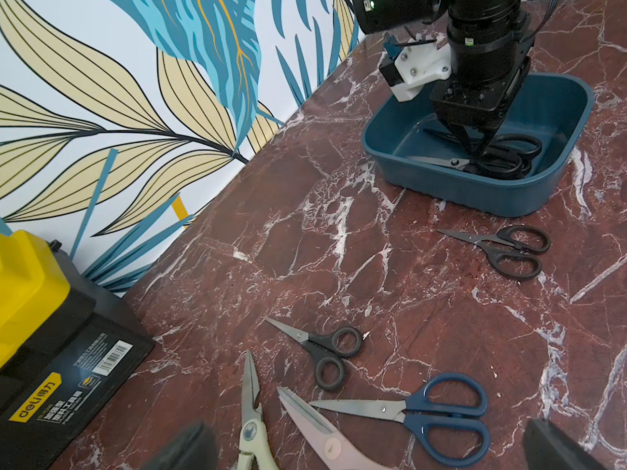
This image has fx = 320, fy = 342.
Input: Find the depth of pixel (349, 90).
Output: 648 millimetres.
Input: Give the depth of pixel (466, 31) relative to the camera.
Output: 255 millimetres.
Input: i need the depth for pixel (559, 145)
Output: 342 millimetres.
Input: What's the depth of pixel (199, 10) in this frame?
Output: 578 millimetres.
